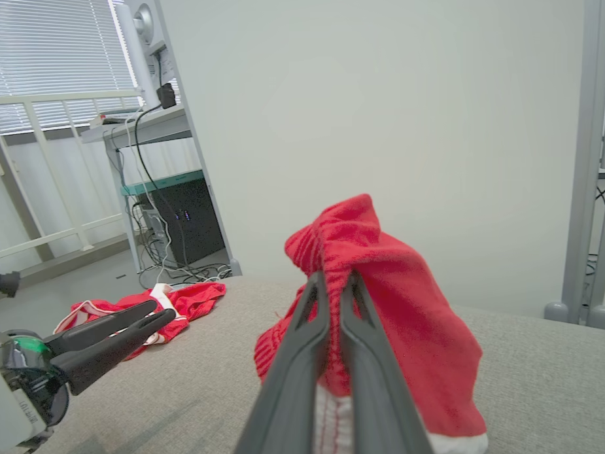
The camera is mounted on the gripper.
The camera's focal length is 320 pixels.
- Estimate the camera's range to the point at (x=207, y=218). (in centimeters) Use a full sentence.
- The point at (x=207, y=218) has a depth from the camera of 202.9 cm.
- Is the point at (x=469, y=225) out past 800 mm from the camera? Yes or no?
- no
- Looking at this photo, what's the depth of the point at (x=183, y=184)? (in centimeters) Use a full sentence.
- From the lens, the point at (x=183, y=184) is about 168.6 cm away.
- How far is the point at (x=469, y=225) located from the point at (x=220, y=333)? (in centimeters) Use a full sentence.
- The Euclidean distance from the point at (x=469, y=225) to the point at (x=220, y=333) measures 50.5 cm.
